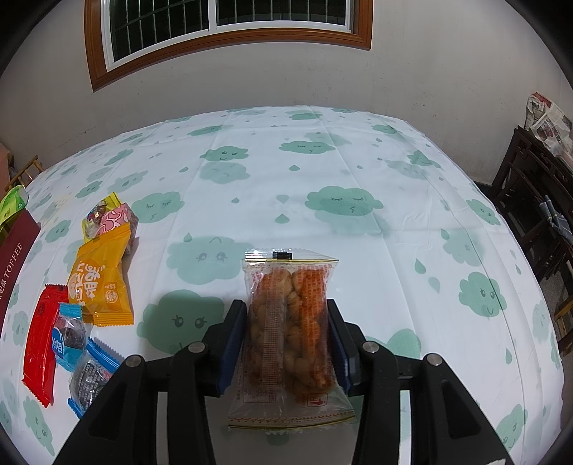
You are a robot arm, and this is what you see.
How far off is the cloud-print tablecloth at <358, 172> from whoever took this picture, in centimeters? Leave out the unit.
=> 23.1
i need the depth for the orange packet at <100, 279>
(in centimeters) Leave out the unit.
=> 11.5
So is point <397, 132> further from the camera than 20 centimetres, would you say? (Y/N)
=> Y
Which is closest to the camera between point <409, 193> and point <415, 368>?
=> point <415, 368>
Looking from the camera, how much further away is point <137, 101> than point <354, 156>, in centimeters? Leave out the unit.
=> 55.9
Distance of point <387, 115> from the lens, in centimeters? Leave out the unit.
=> 95.9
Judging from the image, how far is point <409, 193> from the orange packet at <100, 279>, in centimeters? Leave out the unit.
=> 29.5
